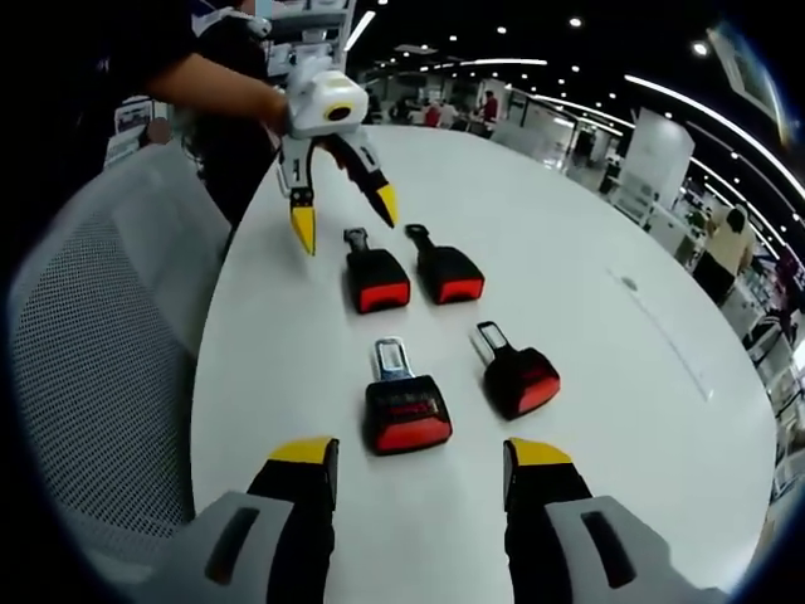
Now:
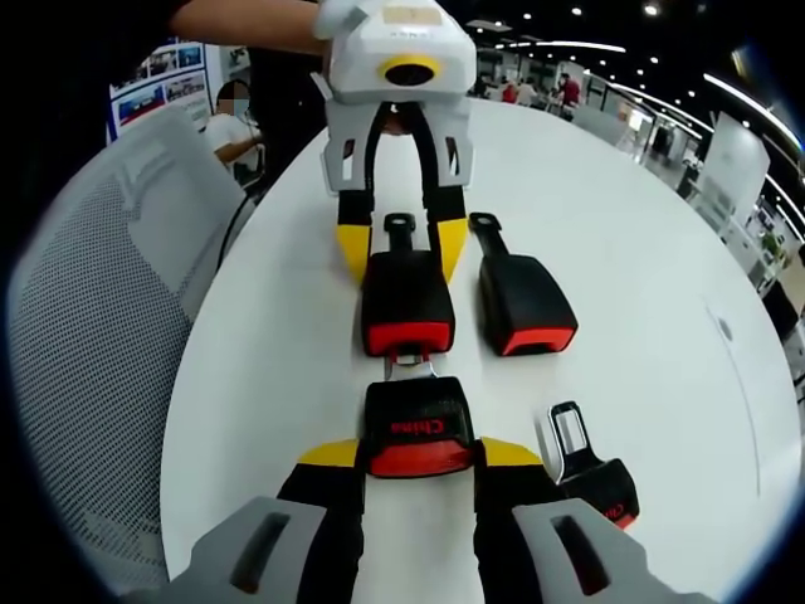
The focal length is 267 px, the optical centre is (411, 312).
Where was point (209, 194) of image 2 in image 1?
[199, 218]
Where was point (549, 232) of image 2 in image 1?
[464, 231]
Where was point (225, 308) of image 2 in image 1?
[235, 302]
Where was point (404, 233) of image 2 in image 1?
[361, 240]
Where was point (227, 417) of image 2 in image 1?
[257, 370]
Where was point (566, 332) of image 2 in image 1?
[477, 282]
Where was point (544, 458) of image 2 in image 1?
[481, 358]
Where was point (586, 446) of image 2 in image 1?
[505, 343]
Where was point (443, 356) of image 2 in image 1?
[404, 310]
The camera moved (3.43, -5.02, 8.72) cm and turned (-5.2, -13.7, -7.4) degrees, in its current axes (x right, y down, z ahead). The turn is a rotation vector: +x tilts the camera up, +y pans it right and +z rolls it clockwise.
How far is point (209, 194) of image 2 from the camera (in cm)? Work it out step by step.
In image 1: (199, 218)
Lens distortion: too large to triangulate
Depth ≈ 22.2 cm
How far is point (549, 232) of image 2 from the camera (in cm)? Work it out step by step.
In image 1: (464, 231)
Lens distortion: too large to triangulate
Depth ≈ 25.1 cm
